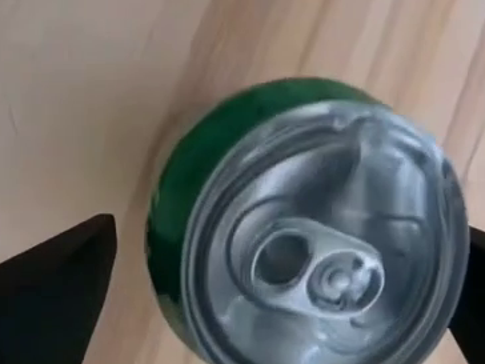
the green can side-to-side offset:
right: 0.3 cm
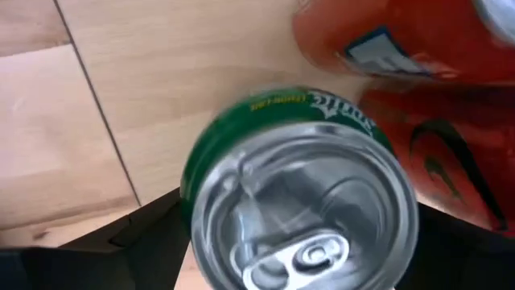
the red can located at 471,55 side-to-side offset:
right: 4.2 cm
